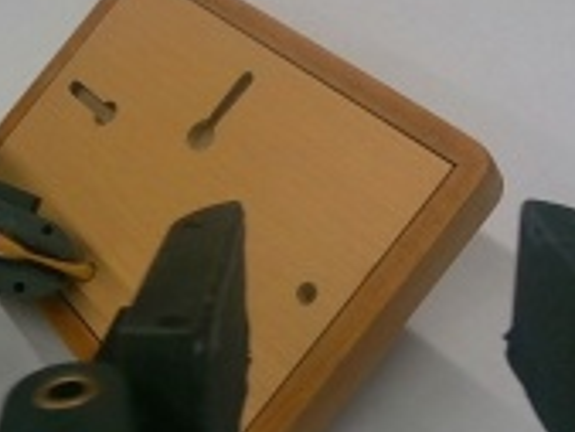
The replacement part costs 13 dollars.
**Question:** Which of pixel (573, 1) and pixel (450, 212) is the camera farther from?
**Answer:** Pixel (573, 1)

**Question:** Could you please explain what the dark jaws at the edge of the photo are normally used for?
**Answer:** They are normally used for gripping and holding objects.

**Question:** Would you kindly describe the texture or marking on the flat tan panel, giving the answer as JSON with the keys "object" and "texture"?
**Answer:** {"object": "flat tan panel", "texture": "fine wood grain"}

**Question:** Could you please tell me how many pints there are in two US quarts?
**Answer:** Four pints

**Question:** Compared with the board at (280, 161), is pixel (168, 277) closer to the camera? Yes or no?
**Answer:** Yes

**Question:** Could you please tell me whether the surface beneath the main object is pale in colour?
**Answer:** Yes, the surface beneath it is a pale grey or white.

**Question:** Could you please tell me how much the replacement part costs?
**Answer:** 13 dollars

